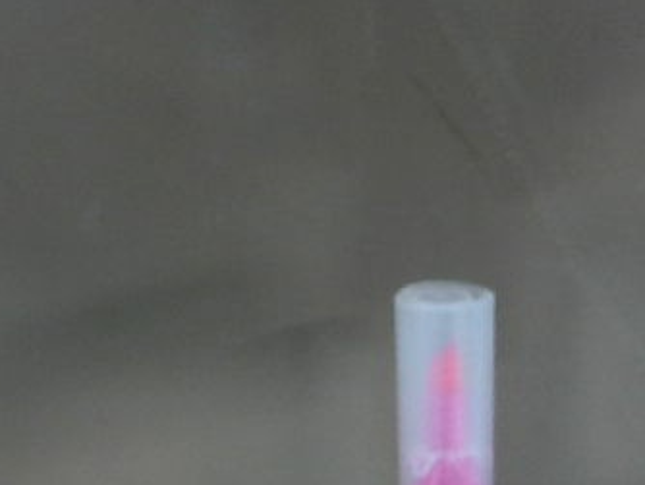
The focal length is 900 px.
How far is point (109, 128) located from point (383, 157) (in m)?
0.054

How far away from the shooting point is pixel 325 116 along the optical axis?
0.171 meters

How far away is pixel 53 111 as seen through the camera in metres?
0.179

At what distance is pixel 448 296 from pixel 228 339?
0.204 ft

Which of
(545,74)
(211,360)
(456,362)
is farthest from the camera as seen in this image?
(211,360)

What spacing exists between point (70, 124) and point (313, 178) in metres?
0.049

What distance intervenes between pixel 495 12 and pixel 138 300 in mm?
91

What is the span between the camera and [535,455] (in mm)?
183

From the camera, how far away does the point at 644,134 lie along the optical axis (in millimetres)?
163

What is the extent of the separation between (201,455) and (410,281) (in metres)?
0.061

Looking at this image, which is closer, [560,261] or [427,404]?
[427,404]

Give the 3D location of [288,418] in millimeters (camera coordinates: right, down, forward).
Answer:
(-7, 37, 189)

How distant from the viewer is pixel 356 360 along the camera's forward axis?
183 millimetres

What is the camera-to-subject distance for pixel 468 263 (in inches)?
6.86

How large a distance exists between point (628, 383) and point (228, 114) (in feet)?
0.312

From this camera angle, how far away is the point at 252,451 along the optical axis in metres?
0.193

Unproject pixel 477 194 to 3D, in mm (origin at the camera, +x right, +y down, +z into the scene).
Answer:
(30, -9, 170)

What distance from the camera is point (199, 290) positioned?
185mm

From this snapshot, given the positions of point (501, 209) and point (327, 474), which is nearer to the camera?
point (501, 209)

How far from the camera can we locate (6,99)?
180mm

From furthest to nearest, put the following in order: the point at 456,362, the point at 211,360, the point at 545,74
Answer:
the point at 211,360 > the point at 545,74 > the point at 456,362

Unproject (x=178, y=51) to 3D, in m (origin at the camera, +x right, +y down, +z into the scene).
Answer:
(-0.027, -0.036, 0.172)

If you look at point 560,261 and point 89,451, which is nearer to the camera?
point 560,261
